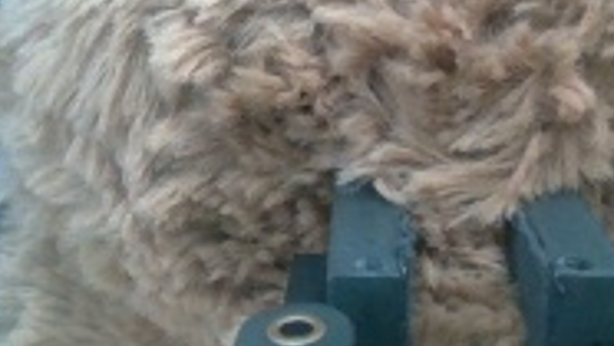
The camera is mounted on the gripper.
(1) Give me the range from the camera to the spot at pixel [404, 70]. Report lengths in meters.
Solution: 0.09 meters
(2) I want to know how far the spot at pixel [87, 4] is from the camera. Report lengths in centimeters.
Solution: 10 centimeters
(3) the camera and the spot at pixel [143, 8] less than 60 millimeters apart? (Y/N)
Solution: N
